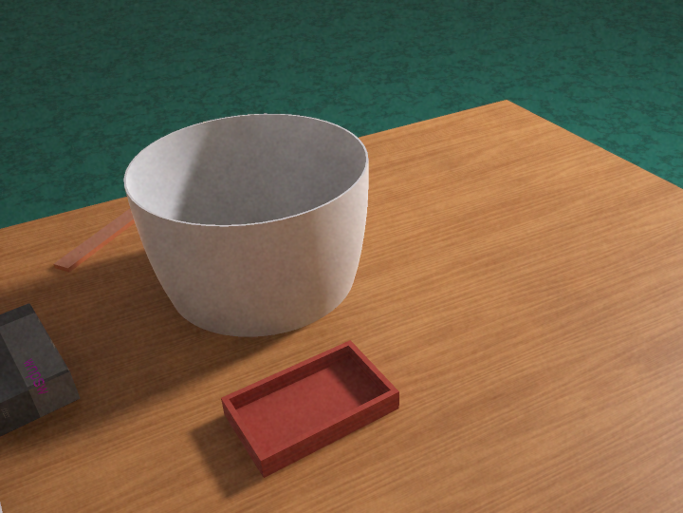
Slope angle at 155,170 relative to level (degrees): 88
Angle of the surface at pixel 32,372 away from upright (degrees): 90
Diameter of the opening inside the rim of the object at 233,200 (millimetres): 121
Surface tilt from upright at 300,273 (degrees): 6
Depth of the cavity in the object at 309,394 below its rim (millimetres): 8
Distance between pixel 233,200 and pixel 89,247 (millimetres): 92
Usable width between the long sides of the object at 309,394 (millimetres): 35
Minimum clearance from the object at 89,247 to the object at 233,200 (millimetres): 53
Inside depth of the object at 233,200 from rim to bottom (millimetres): 70
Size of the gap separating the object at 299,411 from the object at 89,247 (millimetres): 156
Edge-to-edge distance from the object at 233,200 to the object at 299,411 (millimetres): 29
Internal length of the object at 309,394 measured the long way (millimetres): 61
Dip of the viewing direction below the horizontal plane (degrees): 35
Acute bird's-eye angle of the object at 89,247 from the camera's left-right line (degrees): 65
